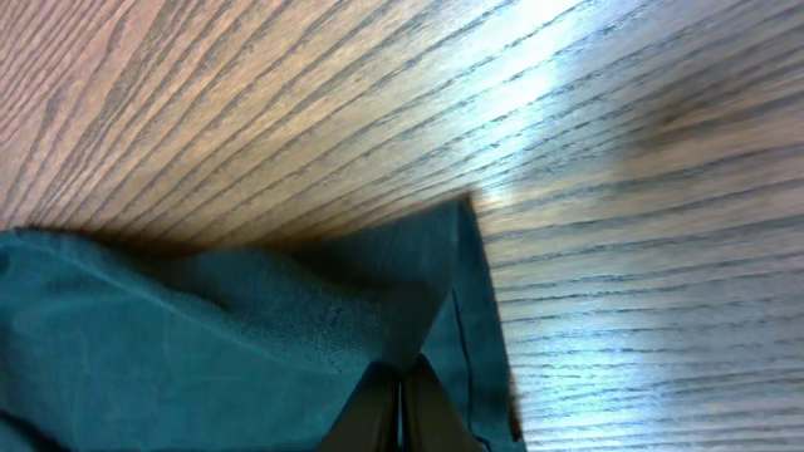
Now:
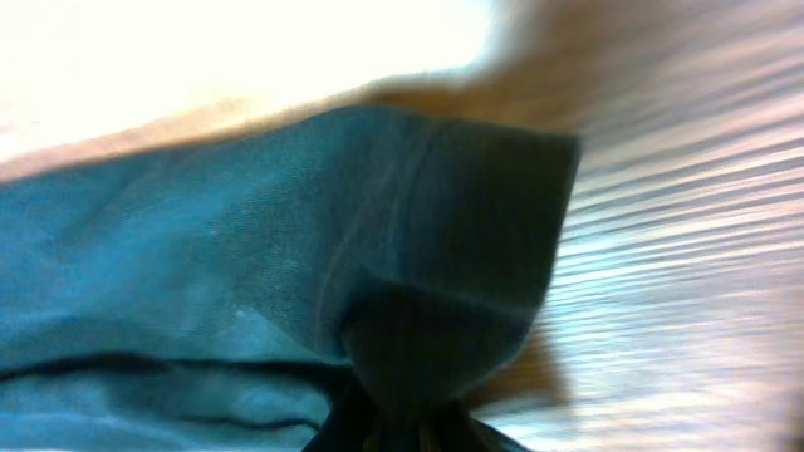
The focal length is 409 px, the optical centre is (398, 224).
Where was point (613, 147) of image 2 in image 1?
[701, 403]
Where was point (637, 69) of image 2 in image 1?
[707, 362]
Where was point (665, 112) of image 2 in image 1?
[733, 387]
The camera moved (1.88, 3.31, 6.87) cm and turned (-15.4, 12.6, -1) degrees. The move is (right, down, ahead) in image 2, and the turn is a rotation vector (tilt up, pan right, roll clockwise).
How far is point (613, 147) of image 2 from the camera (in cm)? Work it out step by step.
Match in image 1: (701, 403)
Lens distortion: small
Corrected for the turn = (701, 403) rotated by (15.4, -12.6, 1) degrees = (563, 274)
Shift in y = 274 - 147 = 127 px
Pixels from centre = 274 - 224 = 50 px
Depth = (focal length · move down - pixels from centre · move ahead) / shift = (409 · 3.31 - 50 · 6.87) / 127 = (1353.79 - 343.5) / 127 = 1010.29 / 127 = 8.0 cm
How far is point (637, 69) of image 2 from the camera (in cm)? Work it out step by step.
Match in image 1: (707, 362)
Lens distortion: small
Corrected for the turn = (707, 362) rotated by (15.4, -12.6, 1) degrees = (572, 241)
Shift in y = 241 - 69 = 172 px
Pixels from centre = 241 - 224 = 17 px
Depth = (focal length · move down - pixels from centre · move ahead) / shift = (409 · 3.31 - 17 · 6.87) / 172 = (1353.79 - 116.79) / 172 = 1237 / 172 = 7.2 cm
